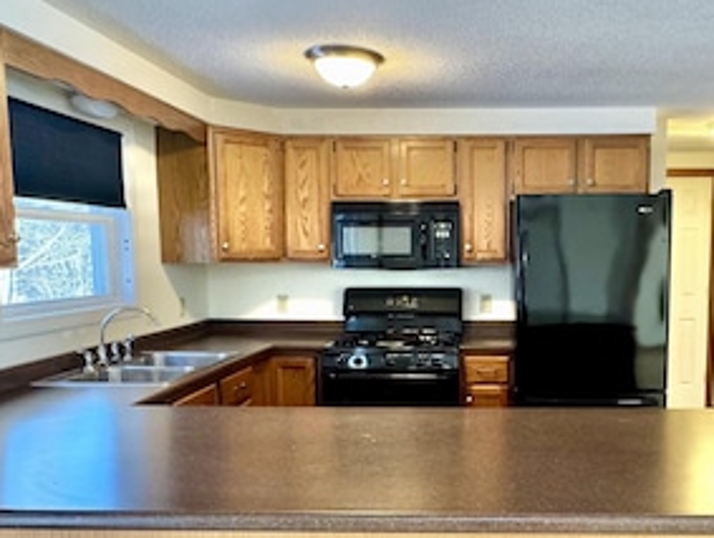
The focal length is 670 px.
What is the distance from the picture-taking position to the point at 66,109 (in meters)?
3.25

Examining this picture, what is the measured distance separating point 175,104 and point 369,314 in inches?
63.1

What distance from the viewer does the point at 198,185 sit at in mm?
3929

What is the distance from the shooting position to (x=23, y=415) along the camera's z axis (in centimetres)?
234

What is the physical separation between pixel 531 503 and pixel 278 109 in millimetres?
3283

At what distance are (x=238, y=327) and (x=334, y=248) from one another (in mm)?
914

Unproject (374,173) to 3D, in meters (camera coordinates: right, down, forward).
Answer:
(0.14, -0.55, 4.04)

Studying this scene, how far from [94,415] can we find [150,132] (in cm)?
205

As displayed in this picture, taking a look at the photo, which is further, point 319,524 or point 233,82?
point 233,82

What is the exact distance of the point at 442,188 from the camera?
156 inches

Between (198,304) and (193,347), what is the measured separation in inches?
17.5

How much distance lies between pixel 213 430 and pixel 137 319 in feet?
6.08

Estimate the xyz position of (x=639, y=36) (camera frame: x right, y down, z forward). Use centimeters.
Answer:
(110, -89, 250)

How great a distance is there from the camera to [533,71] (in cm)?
307

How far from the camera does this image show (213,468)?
164cm

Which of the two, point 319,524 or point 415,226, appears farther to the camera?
point 415,226

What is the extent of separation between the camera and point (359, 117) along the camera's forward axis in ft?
13.5

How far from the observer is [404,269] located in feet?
12.9

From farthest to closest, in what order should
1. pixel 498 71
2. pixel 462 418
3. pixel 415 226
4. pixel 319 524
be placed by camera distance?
1. pixel 415 226
2. pixel 498 71
3. pixel 462 418
4. pixel 319 524

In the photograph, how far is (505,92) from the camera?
3.49 m

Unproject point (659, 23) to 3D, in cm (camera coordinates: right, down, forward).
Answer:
(111, -89, 235)

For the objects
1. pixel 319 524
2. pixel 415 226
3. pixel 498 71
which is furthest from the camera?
pixel 415 226

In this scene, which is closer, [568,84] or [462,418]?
[462,418]
